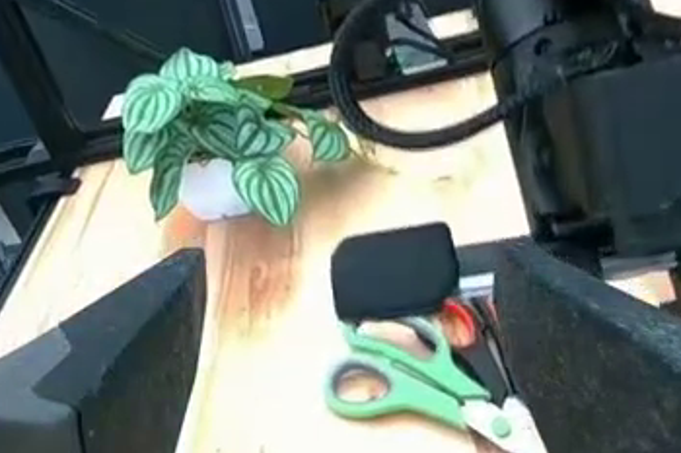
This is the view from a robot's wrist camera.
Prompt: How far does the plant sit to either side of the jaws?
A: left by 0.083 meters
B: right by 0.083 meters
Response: A

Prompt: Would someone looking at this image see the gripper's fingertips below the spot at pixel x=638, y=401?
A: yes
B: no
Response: B

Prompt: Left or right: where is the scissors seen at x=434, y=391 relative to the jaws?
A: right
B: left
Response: A

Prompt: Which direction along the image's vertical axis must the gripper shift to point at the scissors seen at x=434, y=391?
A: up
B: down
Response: B

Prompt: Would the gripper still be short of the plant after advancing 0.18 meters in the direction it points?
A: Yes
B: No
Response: A

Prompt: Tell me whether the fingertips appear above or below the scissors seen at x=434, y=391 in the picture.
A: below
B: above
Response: B

